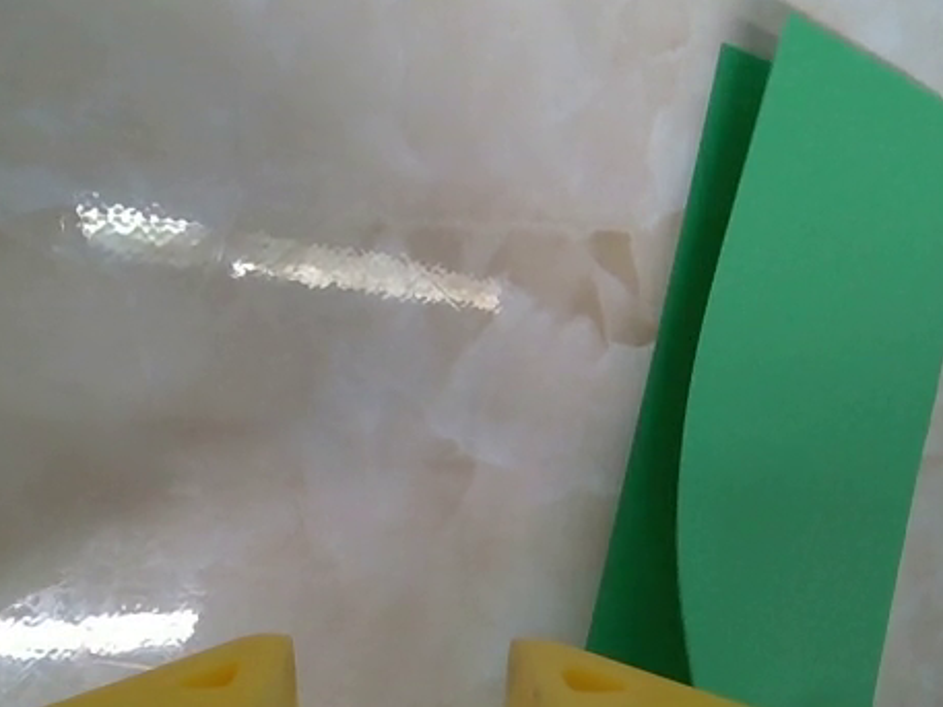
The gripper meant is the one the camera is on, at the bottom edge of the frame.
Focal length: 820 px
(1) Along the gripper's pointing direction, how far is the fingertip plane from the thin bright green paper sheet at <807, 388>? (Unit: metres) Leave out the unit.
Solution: 0.089
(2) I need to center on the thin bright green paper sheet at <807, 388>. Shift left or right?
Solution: right
